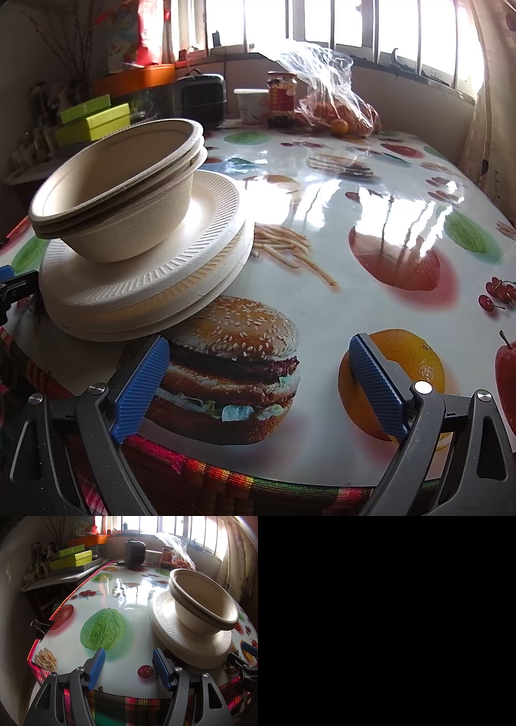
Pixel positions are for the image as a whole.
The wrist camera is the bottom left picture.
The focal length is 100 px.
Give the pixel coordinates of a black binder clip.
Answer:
(42, 627)

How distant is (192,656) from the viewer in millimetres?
98

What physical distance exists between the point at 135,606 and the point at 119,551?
2.321 ft

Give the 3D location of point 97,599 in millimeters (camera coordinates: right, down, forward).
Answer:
(-71, -58, 215)

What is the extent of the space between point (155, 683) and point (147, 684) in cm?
1.0

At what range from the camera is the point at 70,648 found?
0.13 m

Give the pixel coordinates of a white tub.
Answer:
(153, 557)

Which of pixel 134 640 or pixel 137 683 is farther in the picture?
pixel 134 640

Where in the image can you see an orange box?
(88, 540)

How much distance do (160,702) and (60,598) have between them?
0.83 meters

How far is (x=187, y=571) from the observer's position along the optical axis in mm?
141

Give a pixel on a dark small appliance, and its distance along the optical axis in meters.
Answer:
[135, 554], 0.383 meters

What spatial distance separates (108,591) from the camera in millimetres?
238

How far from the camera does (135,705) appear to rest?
0.271 ft

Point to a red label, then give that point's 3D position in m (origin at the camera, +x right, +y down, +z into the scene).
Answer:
(168,557), at (0.212, -0.356, 0.409)

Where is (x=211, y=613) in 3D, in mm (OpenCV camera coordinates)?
(84, -11, 74)

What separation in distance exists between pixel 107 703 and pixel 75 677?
54mm

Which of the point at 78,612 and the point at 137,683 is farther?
the point at 78,612

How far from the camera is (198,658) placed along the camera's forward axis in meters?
0.09

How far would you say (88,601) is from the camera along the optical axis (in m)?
0.21

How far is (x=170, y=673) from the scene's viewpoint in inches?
2.70

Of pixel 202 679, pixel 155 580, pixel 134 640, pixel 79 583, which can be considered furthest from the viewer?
pixel 79 583
